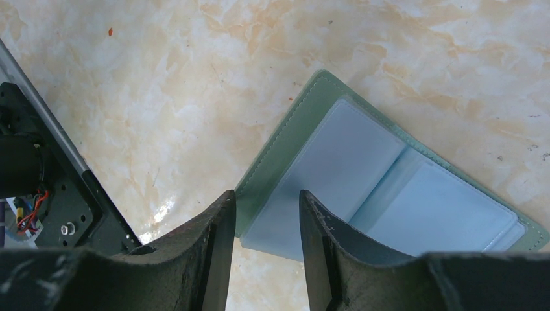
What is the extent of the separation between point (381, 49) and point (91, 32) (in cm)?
26.8

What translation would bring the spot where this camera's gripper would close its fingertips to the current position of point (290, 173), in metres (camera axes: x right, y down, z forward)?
(0.012, -0.012, 0.001)

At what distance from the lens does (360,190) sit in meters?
0.166

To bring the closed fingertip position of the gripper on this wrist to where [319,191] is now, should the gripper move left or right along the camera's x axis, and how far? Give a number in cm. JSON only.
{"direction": "right", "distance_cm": 2.9}

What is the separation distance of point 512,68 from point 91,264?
19.9 cm

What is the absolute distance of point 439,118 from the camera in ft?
0.536

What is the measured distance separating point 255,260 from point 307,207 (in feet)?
0.380

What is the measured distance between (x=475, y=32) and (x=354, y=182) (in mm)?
107

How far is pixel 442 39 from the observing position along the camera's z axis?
6.33 inches

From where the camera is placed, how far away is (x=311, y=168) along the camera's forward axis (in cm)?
15.1

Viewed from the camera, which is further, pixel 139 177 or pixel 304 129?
pixel 139 177

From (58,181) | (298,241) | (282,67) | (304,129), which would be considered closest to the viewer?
(304,129)

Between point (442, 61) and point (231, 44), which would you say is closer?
point (442, 61)

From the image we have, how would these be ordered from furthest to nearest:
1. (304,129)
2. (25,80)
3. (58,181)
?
1. (25,80)
2. (58,181)
3. (304,129)

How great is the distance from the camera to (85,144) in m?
0.280

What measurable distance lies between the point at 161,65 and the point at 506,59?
241 millimetres

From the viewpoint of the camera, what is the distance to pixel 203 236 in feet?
0.278

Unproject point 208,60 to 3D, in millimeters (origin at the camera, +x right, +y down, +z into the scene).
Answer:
(-53, -76, 220)

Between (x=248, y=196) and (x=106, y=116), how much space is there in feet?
0.640

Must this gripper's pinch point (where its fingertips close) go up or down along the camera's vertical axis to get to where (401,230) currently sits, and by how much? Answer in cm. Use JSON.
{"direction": "down", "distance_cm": 2.3}

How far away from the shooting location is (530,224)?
149mm

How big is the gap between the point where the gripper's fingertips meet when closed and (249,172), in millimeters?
16

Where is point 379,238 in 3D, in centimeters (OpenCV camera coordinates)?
(6.4, 5.0, 17.1)

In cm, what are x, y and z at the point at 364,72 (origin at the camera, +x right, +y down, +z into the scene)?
(5.7, -5.4, 17.8)

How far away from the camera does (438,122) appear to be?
0.537 feet

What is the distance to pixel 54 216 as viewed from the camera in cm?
28.6

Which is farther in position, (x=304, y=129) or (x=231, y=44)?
(x=231, y=44)
